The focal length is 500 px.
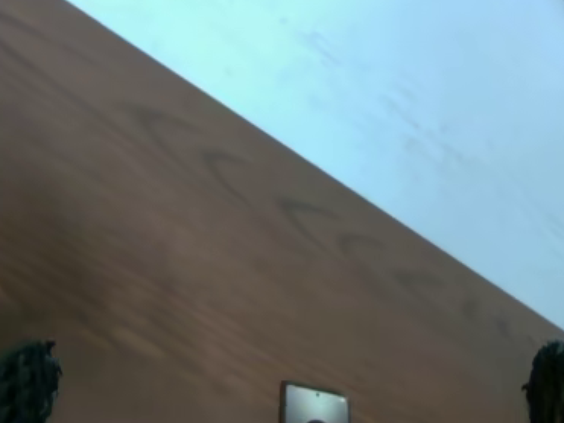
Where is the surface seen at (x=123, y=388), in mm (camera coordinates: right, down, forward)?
(-120, 135, 385)

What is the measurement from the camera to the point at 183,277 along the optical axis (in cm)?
46.8

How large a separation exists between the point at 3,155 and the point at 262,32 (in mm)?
292

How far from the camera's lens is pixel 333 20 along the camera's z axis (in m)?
0.529

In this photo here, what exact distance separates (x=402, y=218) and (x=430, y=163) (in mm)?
115

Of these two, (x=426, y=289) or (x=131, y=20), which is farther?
(x=426, y=289)

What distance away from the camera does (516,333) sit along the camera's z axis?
0.789m

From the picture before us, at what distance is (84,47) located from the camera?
542 mm

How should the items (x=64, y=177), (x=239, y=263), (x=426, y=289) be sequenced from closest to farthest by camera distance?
(x=64, y=177) → (x=239, y=263) → (x=426, y=289)

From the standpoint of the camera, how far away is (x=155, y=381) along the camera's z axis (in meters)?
0.402

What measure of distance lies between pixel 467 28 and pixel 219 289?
0.380 meters

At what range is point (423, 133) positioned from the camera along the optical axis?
627 millimetres

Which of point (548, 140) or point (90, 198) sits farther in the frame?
point (548, 140)

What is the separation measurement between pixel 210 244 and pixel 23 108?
21.5 cm

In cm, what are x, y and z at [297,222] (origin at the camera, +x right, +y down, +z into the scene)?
(1.9, 1.3, 60.6)

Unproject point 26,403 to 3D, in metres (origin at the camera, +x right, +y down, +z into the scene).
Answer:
(-0.045, 0.034, 0.090)

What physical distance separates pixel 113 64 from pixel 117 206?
18.7 centimetres

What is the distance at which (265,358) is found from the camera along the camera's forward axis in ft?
1.562

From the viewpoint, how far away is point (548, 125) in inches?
23.62

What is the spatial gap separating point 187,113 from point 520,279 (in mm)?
613

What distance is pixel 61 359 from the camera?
0.369 meters

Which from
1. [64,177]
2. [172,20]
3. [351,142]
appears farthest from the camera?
[351,142]

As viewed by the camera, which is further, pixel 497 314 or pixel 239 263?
pixel 497 314
